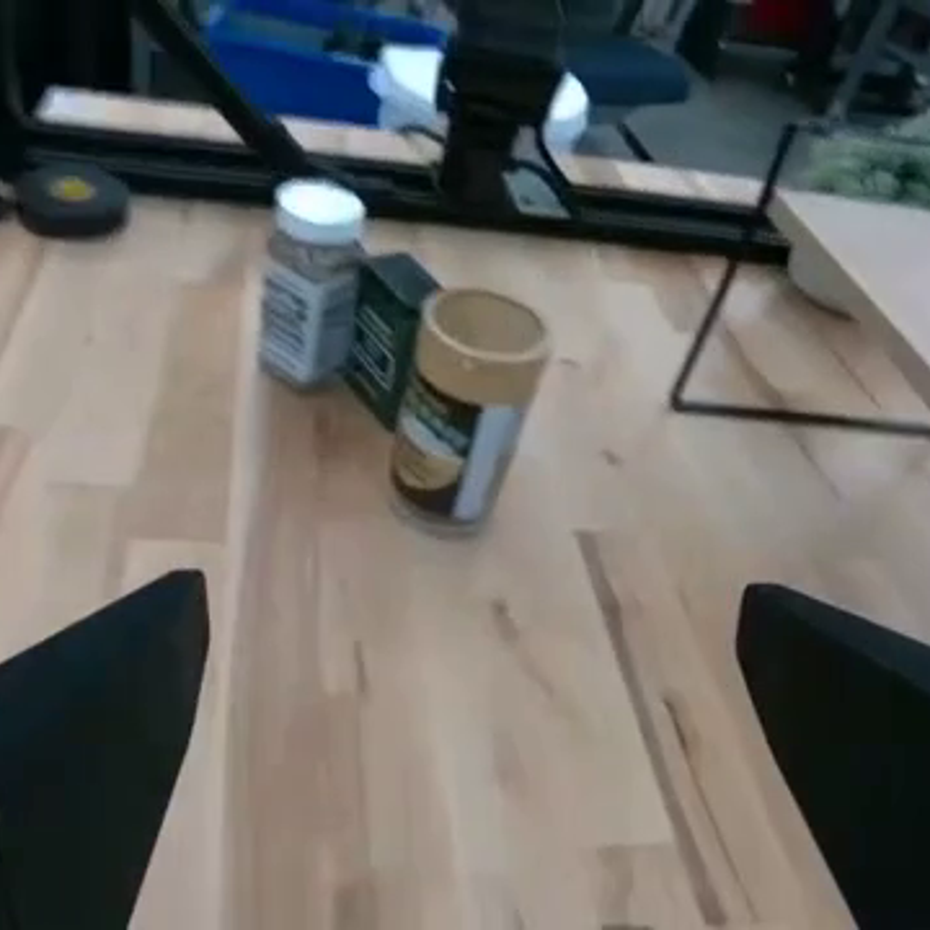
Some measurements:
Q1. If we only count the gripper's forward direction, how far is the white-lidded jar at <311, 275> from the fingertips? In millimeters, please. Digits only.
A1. 351

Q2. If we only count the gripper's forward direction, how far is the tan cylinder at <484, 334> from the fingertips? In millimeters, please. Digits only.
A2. 286

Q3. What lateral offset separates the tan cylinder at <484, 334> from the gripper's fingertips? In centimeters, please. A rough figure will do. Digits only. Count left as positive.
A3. -3

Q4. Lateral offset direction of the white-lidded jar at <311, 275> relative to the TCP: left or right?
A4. left

